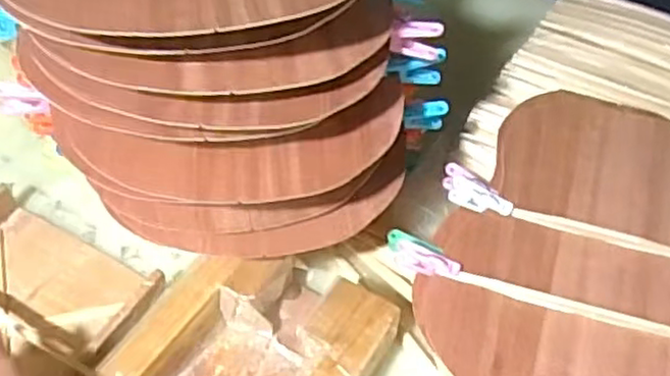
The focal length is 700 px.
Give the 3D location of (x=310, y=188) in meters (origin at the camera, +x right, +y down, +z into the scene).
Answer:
(-0.017, 0.000, 0.501)

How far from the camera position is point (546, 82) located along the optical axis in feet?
2.434

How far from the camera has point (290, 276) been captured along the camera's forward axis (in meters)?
0.638

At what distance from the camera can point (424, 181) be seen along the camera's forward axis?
70.0 centimetres

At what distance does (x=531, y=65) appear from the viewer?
0.758m

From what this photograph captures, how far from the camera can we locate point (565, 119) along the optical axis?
0.686 m

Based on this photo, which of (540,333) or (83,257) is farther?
(83,257)

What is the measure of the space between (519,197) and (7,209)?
490 mm

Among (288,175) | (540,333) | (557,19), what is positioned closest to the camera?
(288,175)

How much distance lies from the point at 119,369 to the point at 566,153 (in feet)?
1.445

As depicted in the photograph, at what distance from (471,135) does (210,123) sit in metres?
0.328

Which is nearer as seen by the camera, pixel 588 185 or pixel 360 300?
pixel 360 300

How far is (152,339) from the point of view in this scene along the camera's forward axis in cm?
55.3

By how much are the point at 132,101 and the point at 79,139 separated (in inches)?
2.63

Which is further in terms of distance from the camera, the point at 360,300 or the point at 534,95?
the point at 534,95

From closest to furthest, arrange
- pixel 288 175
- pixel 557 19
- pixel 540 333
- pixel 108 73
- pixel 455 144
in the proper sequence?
pixel 108 73 → pixel 288 175 → pixel 540 333 → pixel 455 144 → pixel 557 19

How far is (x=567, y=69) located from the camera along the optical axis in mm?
754

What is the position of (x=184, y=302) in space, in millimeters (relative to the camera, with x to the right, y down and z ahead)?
(-124, 94, 573)

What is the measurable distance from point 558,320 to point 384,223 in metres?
0.191

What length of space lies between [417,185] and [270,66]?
271mm

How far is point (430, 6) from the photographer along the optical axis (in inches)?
36.47

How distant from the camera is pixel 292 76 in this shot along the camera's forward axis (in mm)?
462

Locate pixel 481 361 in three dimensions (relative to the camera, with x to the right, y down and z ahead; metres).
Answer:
(0.118, 0.139, 0.555)
